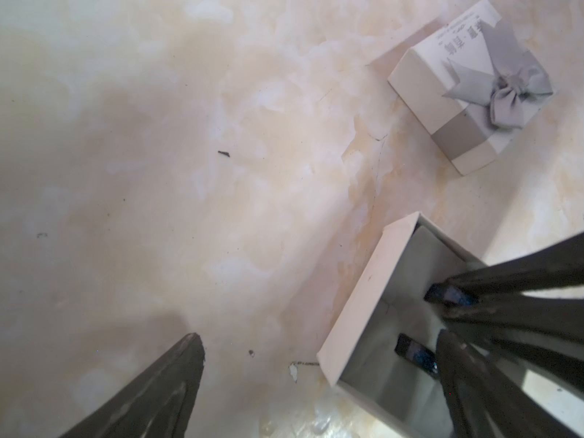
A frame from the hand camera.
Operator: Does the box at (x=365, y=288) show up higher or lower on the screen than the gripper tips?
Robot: Higher
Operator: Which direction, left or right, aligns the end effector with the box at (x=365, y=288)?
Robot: Right
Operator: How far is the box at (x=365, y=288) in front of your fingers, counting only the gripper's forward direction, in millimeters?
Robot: 24 mm
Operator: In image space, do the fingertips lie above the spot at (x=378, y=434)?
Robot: Yes
